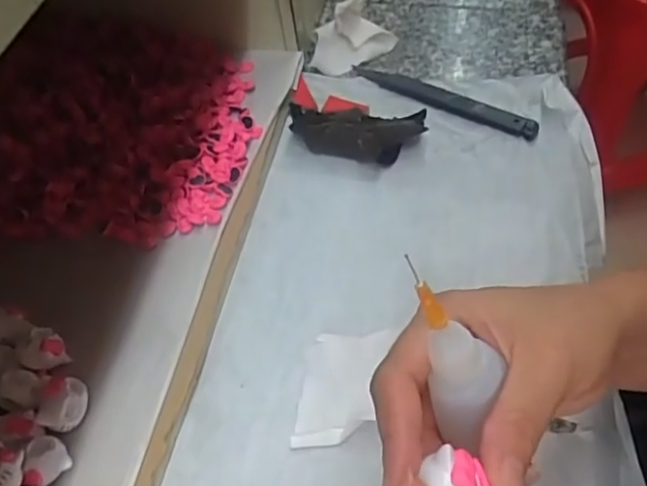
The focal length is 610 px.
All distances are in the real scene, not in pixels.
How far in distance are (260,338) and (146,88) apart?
0.200 m

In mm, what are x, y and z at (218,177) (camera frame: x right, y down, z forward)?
(-67, -42, 392)

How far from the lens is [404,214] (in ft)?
1.277

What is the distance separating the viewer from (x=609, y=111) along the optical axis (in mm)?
1107

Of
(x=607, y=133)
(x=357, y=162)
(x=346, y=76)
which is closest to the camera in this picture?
(x=357, y=162)

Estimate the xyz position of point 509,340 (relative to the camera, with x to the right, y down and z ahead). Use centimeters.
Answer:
(6.3, 3.3, 20.3)

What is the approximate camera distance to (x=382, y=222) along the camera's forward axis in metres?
0.385

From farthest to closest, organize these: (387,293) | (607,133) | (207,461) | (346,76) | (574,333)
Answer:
(607,133), (346,76), (387,293), (207,461), (574,333)

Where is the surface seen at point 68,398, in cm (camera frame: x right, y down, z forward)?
(-12.3, 7.5, 30.4)

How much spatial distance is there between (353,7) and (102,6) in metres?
0.188

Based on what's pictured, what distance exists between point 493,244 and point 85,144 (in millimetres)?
268

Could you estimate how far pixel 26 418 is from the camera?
0.987 feet

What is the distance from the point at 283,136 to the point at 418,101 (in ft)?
0.338

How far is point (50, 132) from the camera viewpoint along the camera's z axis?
402mm

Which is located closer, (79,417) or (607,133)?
(79,417)

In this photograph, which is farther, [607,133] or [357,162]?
[607,133]

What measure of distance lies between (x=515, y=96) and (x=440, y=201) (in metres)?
0.118

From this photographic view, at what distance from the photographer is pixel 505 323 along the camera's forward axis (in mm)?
207

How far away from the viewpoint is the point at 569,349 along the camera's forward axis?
8.01 inches

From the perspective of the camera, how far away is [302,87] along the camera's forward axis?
46.4 centimetres

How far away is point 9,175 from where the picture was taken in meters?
0.378

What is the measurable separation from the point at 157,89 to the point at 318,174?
12.6 centimetres

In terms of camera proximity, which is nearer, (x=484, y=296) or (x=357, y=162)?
(x=484, y=296)
